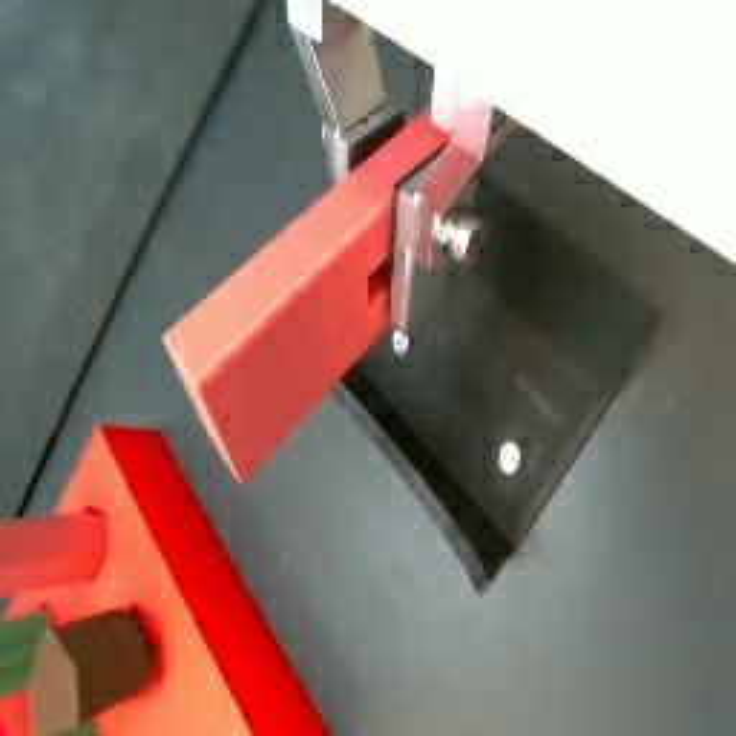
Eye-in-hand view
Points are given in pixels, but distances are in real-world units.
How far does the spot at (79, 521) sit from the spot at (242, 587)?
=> Somewhere around 107 mm.
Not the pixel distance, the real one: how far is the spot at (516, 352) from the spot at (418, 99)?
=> Approximately 137 mm.
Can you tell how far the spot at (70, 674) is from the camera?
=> 219 mm or so.
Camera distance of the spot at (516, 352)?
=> 232 mm, roughly.
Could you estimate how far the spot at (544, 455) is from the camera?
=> 220 mm.
